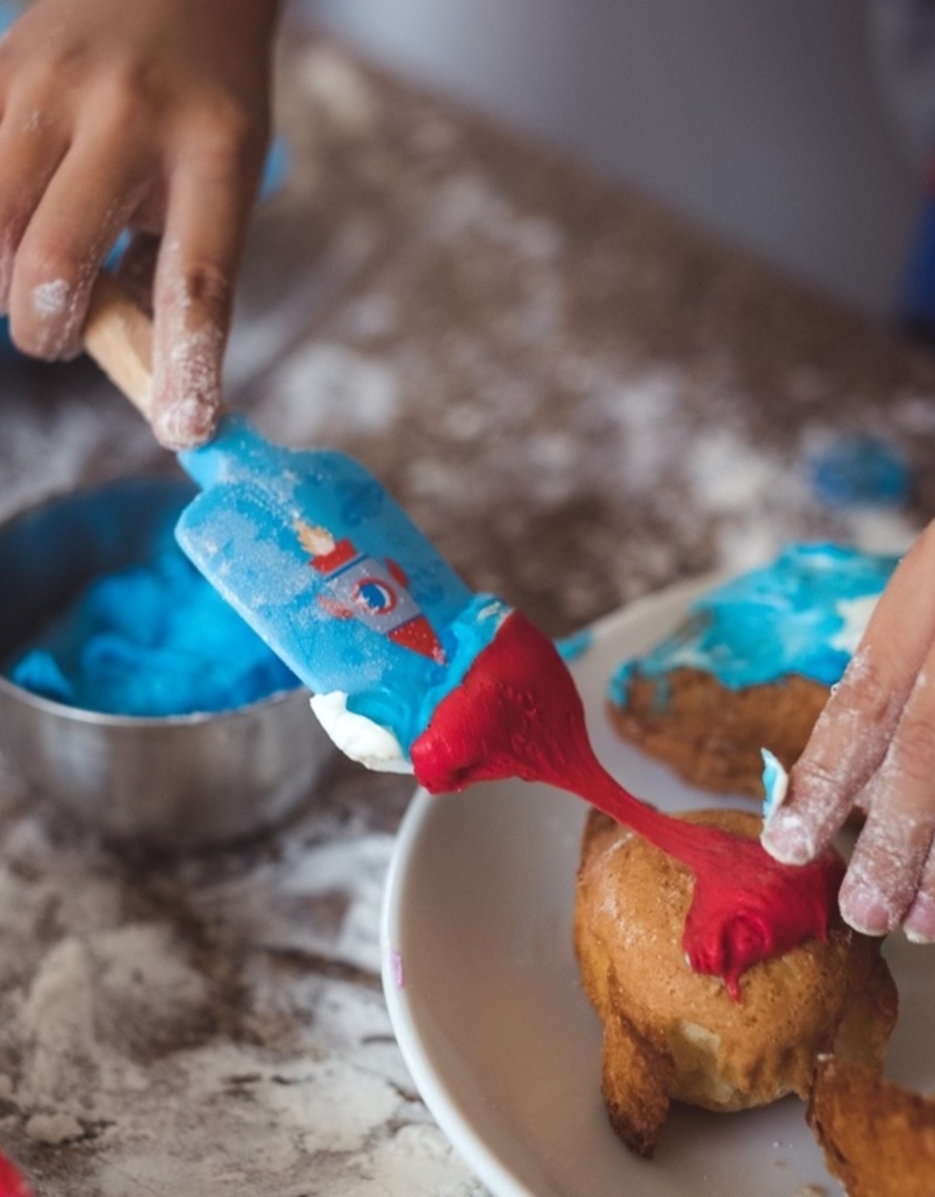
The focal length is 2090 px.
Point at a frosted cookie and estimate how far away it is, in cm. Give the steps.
Position in the image: (697, 1007)
Endpoints: (575, 920), (879, 1066)
Size in pixels = sqrt((879 - 575)^2 + (1066 - 920)^2) = 337 px
True size: about 6.5 cm
Depth = focal length * true size / size in pixels = 2090 * 6.5 / 337 = 40.3 cm
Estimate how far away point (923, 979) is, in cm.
43.4
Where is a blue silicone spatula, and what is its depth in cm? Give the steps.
Position in the image: (317, 563)
Endpoints: (91, 304), (436, 703)
Size in pixels = sqrt((436 - 91)^2 + (703 - 304)^2) = 527 px
True size: about 10.5 cm
Depth = focal length * true size / size in pixels = 2090 * 10.5 / 527 = 41.6 cm
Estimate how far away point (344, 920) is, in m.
0.472
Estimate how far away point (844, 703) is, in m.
0.399
